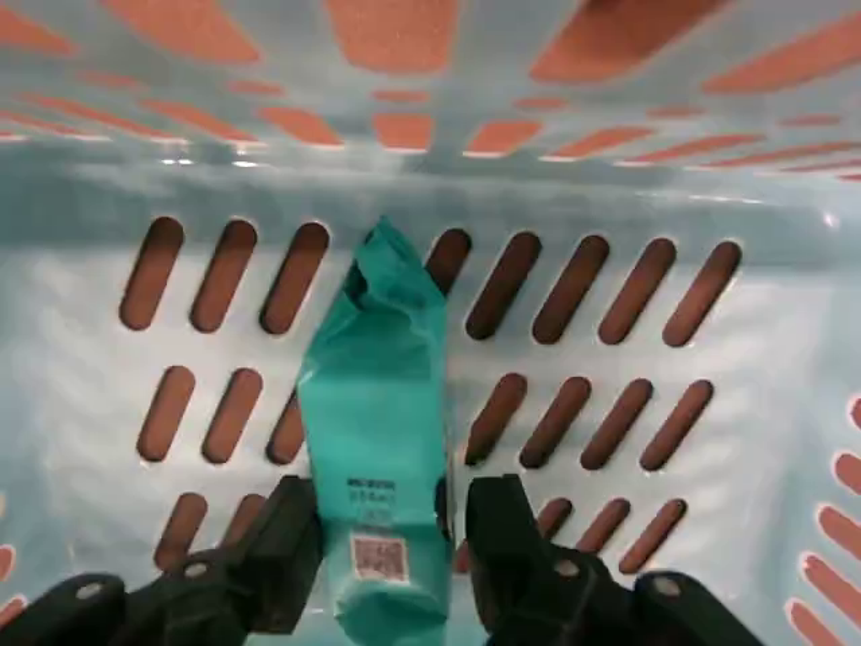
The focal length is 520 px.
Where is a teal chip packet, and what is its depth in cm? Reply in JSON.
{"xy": [371, 377], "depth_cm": 12.3}
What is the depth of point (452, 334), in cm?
17.0
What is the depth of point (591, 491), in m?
0.190
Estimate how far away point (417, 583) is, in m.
0.138
